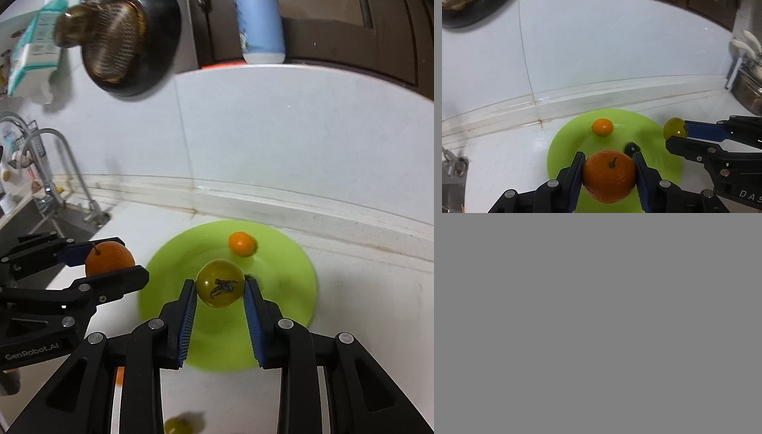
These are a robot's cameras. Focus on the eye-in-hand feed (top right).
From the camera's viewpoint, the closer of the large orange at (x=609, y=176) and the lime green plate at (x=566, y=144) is the large orange.
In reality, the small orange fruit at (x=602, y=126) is 0.039 m wide.
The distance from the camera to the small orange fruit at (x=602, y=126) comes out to 0.259 m.
